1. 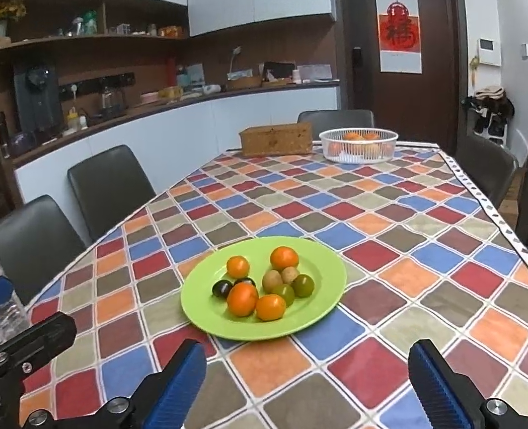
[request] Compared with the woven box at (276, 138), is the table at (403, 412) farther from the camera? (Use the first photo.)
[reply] no
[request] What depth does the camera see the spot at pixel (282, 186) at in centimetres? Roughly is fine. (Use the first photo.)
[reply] Its depth is about 79 cm.
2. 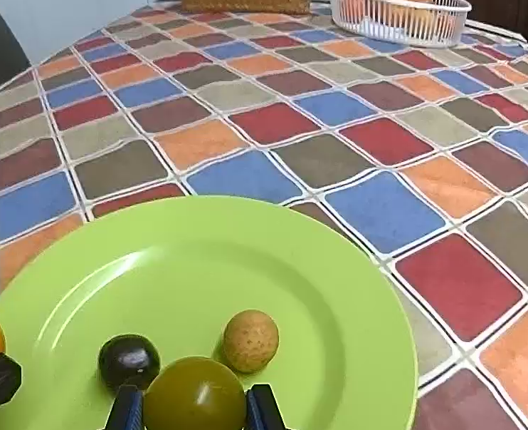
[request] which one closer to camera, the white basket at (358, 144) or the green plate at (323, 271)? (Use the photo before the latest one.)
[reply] The green plate, I think.
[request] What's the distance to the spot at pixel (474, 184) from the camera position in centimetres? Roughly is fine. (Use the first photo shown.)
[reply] Around 66 cm.
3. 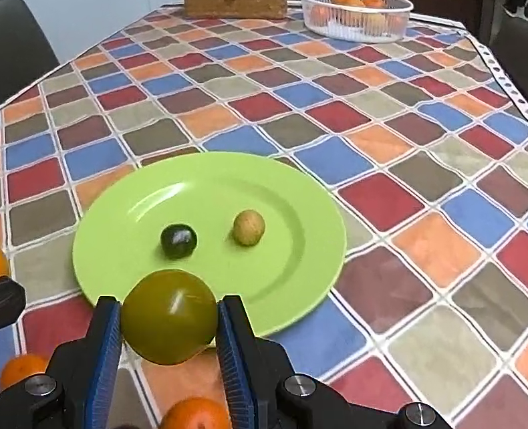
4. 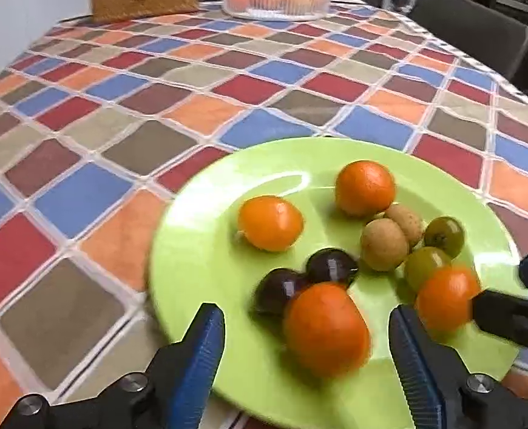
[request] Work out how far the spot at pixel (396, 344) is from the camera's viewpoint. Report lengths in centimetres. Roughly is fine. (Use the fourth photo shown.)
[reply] Approximately 11 cm.
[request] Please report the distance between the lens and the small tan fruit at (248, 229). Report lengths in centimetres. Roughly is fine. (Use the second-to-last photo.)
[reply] That's 32 cm.
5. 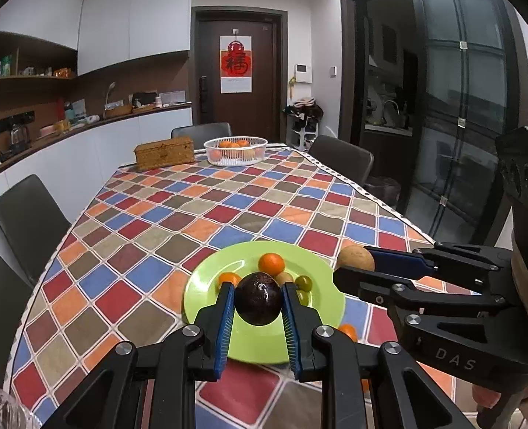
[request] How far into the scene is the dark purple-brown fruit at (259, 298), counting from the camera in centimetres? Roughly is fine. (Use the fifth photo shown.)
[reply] It's roughly 11 cm from the lens.
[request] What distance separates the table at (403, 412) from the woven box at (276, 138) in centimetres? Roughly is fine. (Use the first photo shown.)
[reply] It comes to 98 cm.
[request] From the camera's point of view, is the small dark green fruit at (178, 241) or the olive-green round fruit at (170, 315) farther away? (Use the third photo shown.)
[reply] The small dark green fruit.
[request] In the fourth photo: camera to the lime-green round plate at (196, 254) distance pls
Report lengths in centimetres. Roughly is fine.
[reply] The depth is 20 cm.
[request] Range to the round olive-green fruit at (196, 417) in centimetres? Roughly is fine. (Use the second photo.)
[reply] I'd say 10 cm.
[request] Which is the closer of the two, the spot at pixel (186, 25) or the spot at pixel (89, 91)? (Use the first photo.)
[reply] I'd say the spot at pixel (89, 91).
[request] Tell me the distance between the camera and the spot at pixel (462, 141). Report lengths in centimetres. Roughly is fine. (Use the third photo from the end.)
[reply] The depth is 48 cm.
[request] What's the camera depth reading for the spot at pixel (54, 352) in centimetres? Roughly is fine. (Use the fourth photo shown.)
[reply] It's 17 cm away.
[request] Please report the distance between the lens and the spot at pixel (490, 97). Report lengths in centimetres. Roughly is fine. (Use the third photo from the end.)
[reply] It's roughly 60 cm from the lens.
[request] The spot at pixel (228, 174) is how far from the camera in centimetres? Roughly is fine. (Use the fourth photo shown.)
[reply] Roughly 25 cm from the viewpoint.
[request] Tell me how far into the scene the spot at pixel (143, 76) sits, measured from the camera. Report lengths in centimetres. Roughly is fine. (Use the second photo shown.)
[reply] Roughly 52 cm.
